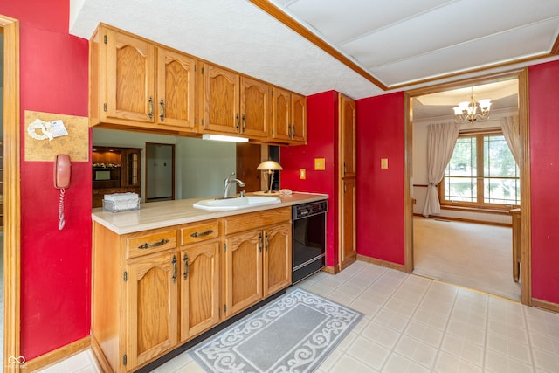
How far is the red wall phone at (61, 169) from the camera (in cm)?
156.2
